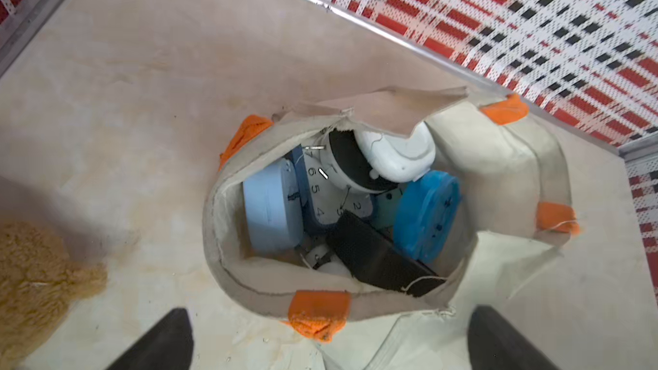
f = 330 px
Considering the bright blue round case at x=428, y=217 and the pale blue case at x=270, y=207, the object closer to the gripper's fingertips is the pale blue case.
Best lateral move for the gripper to line up with the clock dial at x=320, y=187: left.
